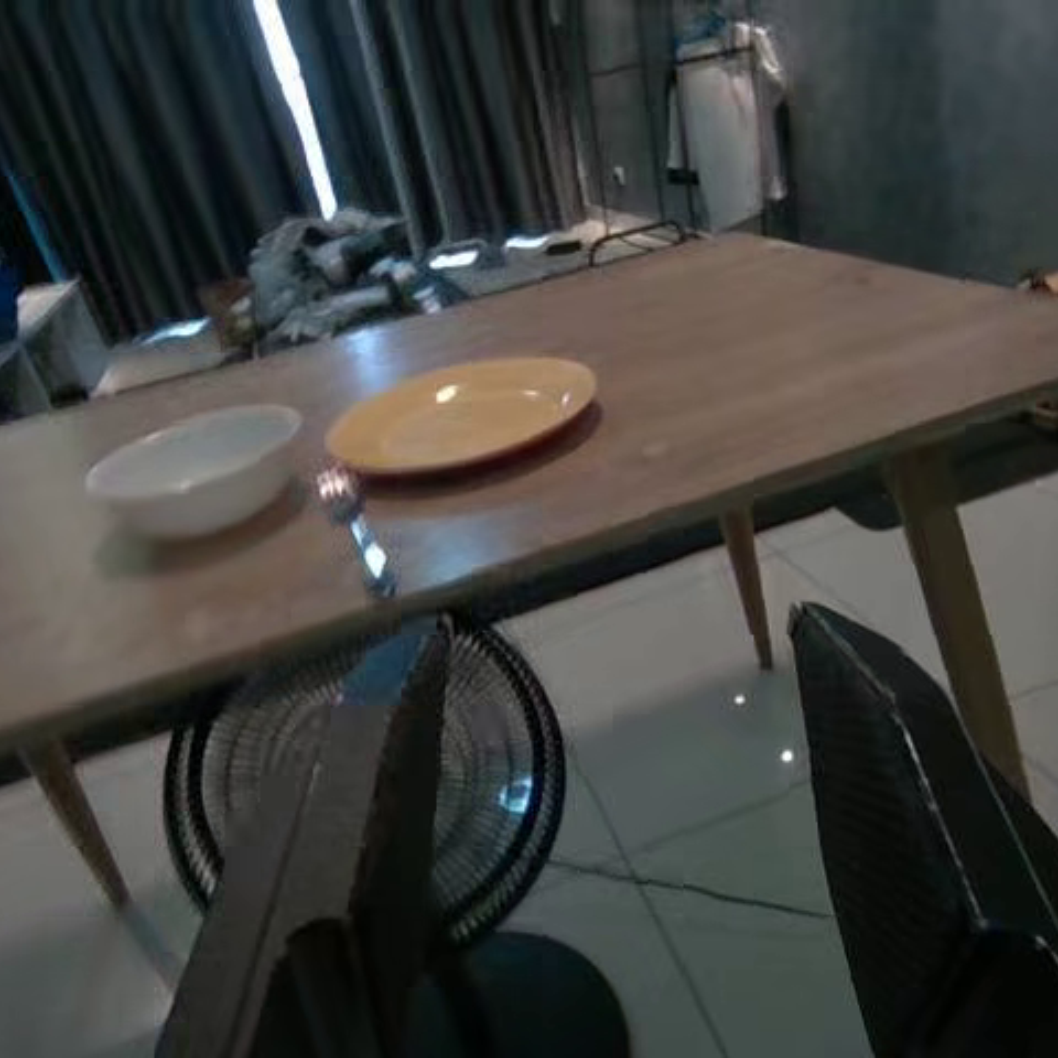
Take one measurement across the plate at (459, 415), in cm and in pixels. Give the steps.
Actual size: about 20.7 cm
Opposite edges: (330, 448), (593, 382)
Size in the image = sqrt((593 - 330)^2 + (448 - 382)^2) = 271 px
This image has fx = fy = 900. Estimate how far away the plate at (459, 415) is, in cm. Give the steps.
Distance from the camera = focal length * actual size / size in the image = 900 * 20.7 / 271 = 68.7 cm
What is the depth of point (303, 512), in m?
0.62
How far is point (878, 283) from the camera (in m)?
0.83
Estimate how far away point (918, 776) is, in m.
0.08
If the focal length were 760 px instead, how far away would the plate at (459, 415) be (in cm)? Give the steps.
Distance from the camera = focal length * actual size / size in the image = 760 * 20.7 / 271 = 58.1 cm
